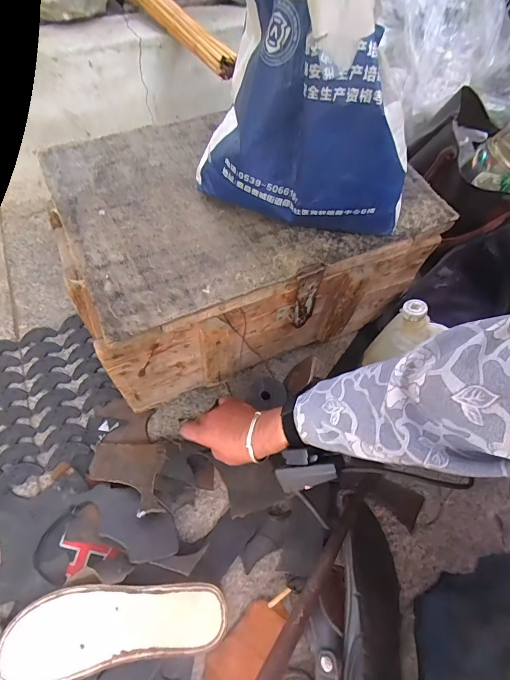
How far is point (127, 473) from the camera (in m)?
0.494
